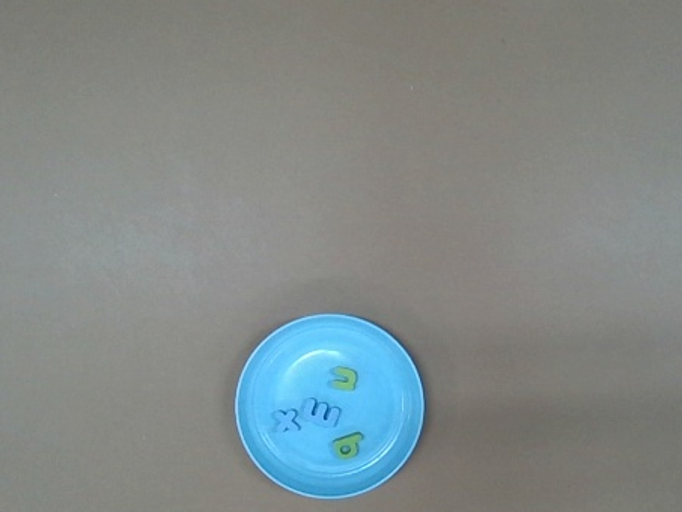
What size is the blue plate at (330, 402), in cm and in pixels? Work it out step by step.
Physical span ≈ 20.1 cm
Opposite edges: (235, 406), (423, 406)
Span in the image = 423 - 235 = 188 px
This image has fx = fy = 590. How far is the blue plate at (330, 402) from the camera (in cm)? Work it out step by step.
Distance from the camera = focal length · physical span / span in the image = 590 · 20.1 / 188 = 63.1 cm
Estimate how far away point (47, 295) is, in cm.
61.8
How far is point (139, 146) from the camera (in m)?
0.610
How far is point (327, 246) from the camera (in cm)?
63.0
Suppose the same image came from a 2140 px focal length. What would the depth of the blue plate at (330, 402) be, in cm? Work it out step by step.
Distance from the camera = focal length · physical span / span in the image = 2140 · 20.1 / 188 = 228.8 cm
